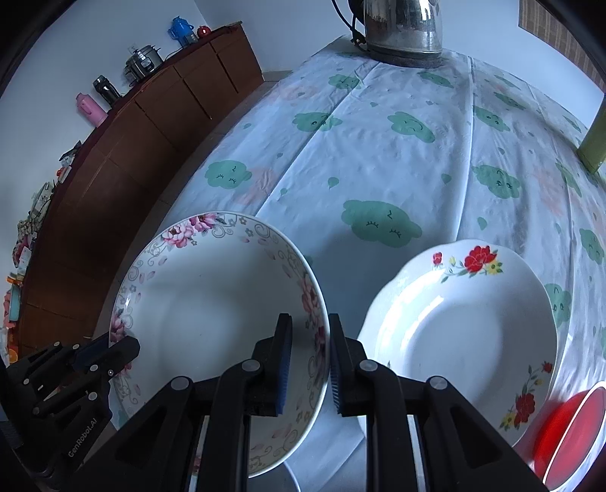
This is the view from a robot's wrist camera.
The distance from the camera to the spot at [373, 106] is 9.8 in.
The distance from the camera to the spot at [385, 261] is 7.1 in.
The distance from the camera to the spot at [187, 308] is 6.0 in.
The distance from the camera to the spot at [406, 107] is 9.4 in.
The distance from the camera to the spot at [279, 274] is 5.4 in.
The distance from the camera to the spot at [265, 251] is 5.5 in.
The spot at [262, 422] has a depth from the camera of 4.3 in.
